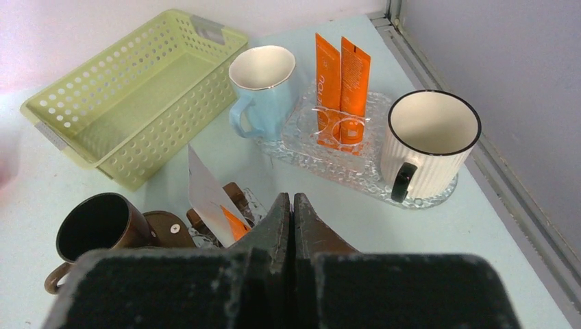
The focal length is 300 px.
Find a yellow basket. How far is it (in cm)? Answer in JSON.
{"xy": [138, 96], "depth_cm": 52.9}
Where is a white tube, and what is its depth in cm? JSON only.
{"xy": [205, 186], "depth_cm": 20.2}
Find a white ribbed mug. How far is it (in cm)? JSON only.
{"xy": [429, 140], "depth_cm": 33.9}
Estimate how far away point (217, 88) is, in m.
0.442
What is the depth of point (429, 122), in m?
0.329
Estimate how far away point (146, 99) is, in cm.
52.1
